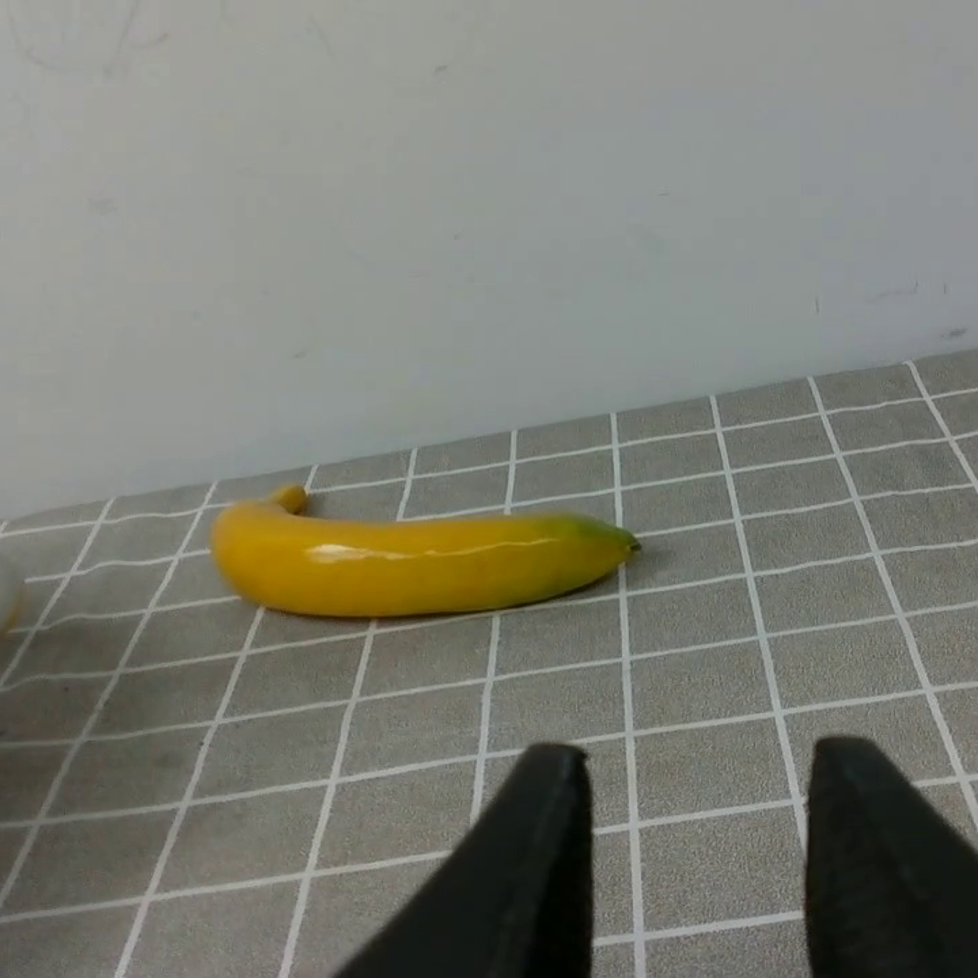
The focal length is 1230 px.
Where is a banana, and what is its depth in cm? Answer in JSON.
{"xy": [333, 568], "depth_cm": 46.1}
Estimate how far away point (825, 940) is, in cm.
10.7
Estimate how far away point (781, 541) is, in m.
0.47
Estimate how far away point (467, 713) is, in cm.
41.4
